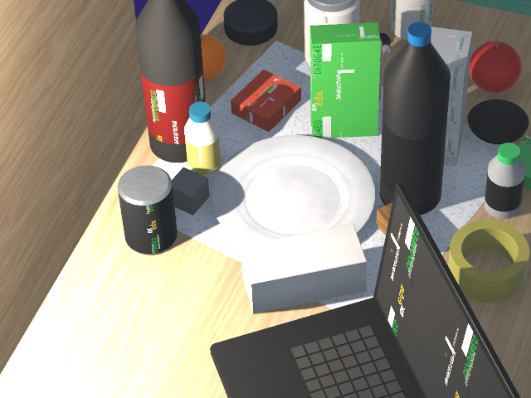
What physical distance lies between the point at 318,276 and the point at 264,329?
0.100 m

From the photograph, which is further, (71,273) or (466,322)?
(71,273)

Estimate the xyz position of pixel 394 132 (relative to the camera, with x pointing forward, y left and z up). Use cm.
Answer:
(210.0, -17.3, 9.0)

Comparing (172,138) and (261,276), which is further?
(172,138)

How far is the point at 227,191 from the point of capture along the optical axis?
2.235 m

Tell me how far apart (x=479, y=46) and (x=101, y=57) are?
2.348 feet

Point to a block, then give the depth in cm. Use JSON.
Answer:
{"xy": [189, 191], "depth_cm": 219.5}

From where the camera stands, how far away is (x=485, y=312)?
82.23 inches

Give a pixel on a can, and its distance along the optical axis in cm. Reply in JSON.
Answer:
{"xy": [250, 21], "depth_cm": 244.4}

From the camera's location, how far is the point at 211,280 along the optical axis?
7.020 feet

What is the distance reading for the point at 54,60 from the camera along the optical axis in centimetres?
253.5

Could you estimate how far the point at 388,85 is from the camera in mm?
2053

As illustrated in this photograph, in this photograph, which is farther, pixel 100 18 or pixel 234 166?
pixel 100 18

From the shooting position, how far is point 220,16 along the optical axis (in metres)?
2.508

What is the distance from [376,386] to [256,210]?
0.351 m

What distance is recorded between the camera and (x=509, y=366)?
2.027 meters

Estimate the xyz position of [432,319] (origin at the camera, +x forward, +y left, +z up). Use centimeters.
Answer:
(190.8, -20.4, -14.7)

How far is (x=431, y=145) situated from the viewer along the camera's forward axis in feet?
6.920

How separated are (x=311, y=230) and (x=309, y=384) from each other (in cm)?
26.9
